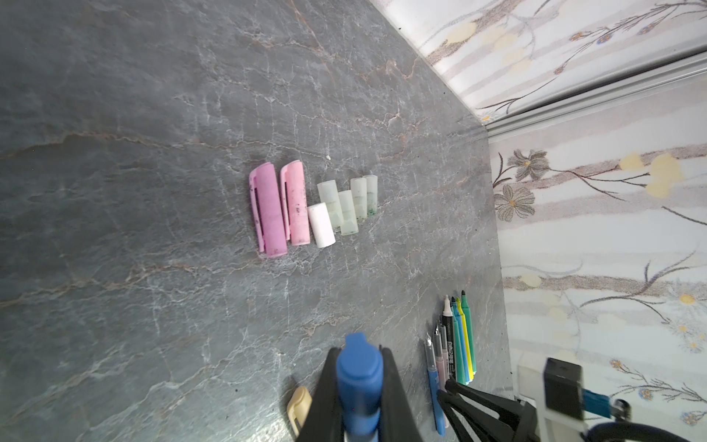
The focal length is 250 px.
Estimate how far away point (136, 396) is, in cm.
11.2
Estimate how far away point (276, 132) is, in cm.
18.1
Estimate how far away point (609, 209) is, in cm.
58.2
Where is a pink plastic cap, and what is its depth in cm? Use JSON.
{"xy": [263, 178], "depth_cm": 15.9}
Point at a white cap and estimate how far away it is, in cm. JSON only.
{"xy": [320, 223], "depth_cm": 18.8}
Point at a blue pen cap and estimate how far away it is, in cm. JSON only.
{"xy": [359, 361], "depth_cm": 6.3}
